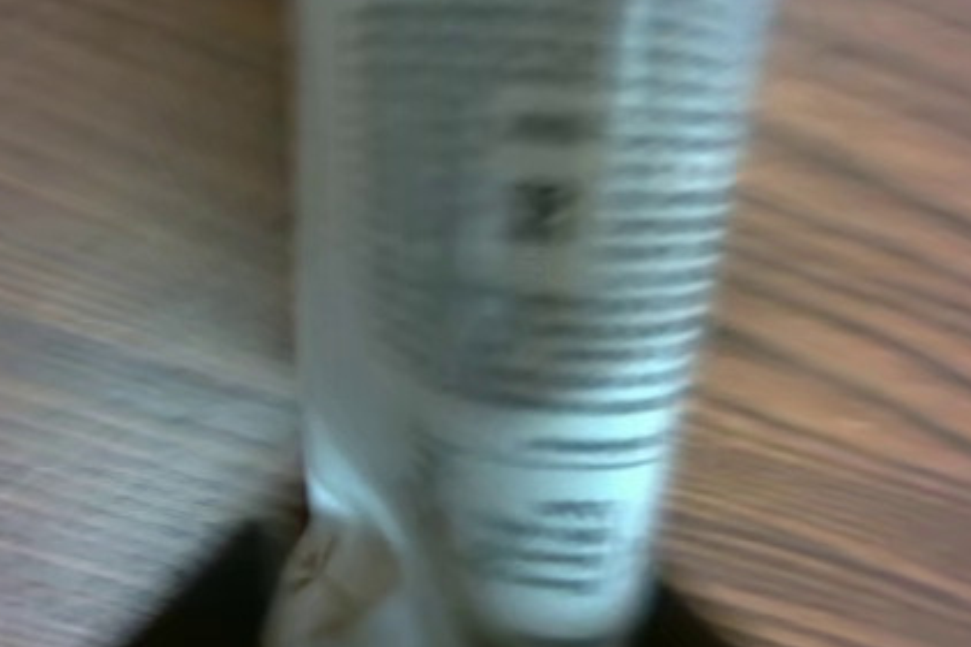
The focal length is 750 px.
Moving straight along its axis, the tool tip reaches the level of the white tube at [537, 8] after 2.5 centimetres.
From the wrist cam's viewpoint, getting the tool on the white tube means going up.
Relative to the gripper, the white tube is on the right.
